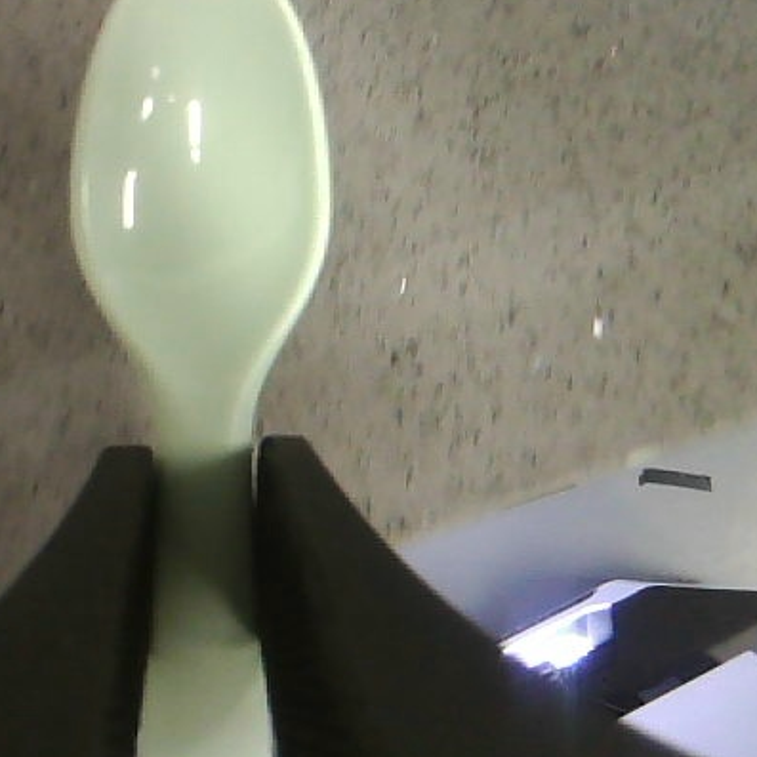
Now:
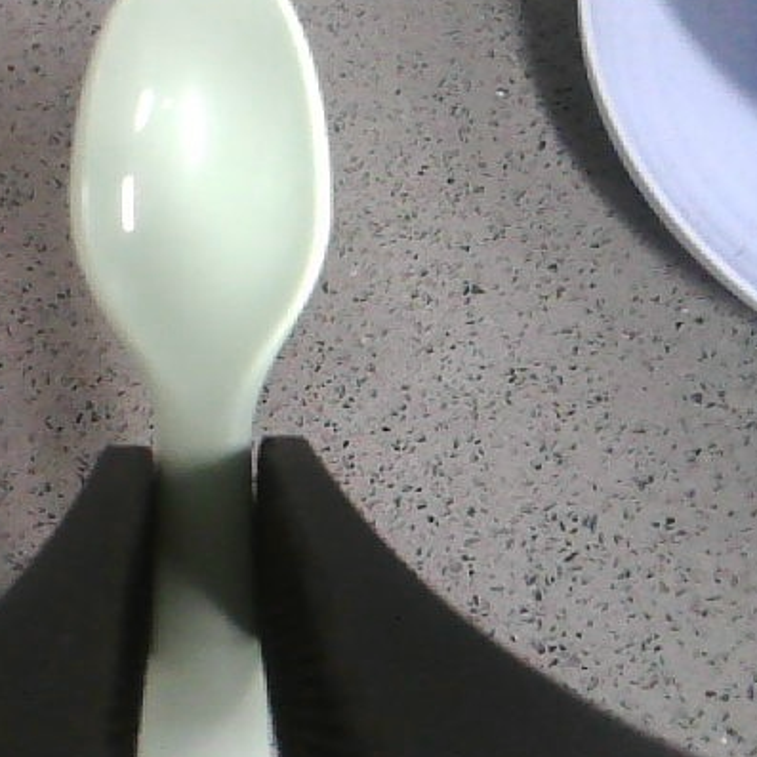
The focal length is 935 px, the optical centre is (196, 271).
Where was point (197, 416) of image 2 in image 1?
moved
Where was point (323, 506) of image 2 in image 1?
on the gripper
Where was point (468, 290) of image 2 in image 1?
out of view
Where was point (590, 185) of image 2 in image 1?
out of view
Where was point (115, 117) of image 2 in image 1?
moved
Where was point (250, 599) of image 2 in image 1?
on the gripper
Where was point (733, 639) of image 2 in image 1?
[642, 146]
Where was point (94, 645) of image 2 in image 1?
on the gripper
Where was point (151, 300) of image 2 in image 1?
moved
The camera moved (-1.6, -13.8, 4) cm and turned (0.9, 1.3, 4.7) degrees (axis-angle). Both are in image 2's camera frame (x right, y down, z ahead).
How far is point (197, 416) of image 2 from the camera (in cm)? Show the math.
Same point in image 1: it moved, so can't triangulate
Depth by eye ≈ 11.5 cm
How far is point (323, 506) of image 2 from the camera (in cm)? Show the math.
Same point in image 1: it moves with the camera, so can't triangulate
Depth by eye ≈ 9.7 cm
